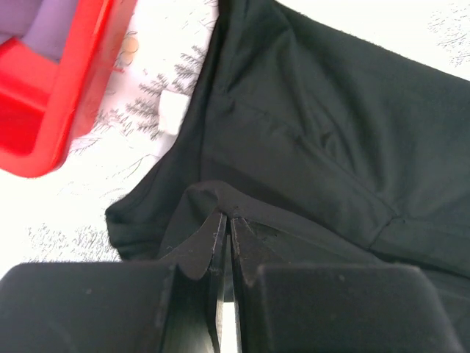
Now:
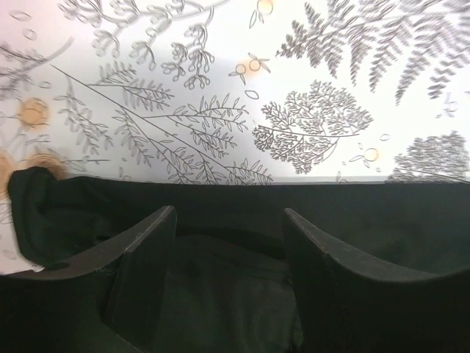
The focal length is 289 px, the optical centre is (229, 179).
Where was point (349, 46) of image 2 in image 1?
out of view
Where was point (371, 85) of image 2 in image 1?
out of view
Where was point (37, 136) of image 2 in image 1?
out of view
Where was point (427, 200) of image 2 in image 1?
out of view
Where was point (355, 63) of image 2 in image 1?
out of view
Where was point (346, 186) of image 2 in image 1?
out of view
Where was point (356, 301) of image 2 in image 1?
on the gripper
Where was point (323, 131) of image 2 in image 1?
out of view
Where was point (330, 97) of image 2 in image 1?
out of view
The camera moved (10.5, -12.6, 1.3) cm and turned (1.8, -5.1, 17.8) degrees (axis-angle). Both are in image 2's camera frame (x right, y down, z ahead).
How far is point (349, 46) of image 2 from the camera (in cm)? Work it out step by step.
In image 1: out of view, so can't triangulate
Estimated depth ≈ 17.4 cm
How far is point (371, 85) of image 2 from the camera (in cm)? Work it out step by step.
In image 1: out of view, so can't triangulate
Estimated depth ≈ 17.9 cm
